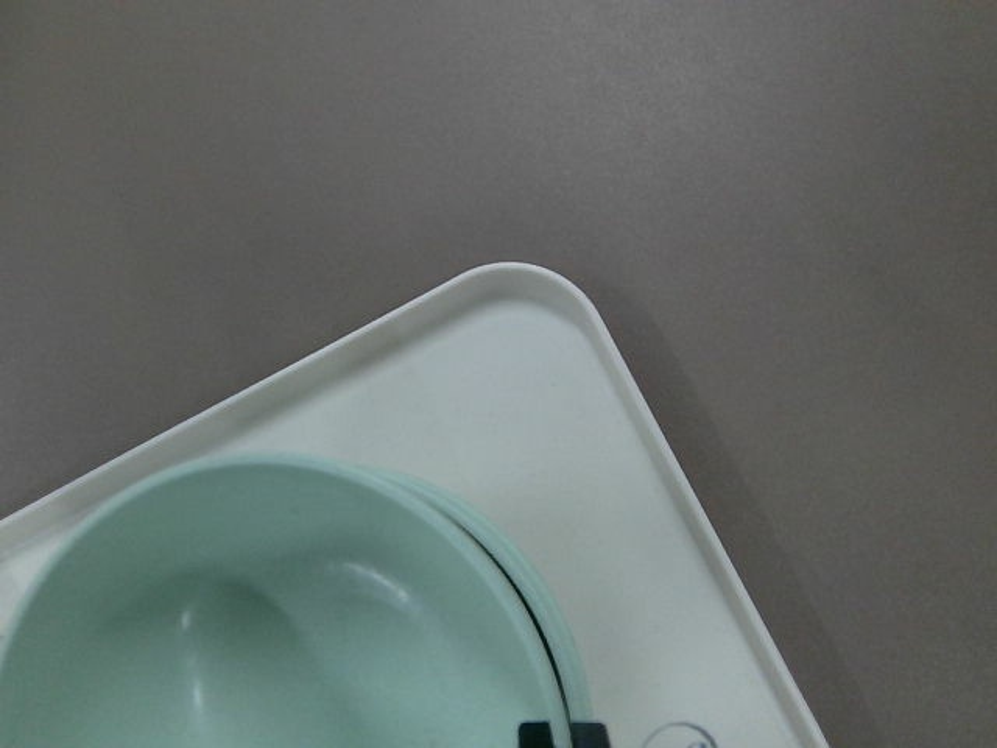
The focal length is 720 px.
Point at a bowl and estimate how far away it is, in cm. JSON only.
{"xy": [246, 600], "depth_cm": 21.9}
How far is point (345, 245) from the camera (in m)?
0.268
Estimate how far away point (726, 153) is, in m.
0.247
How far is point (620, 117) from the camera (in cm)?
25.5
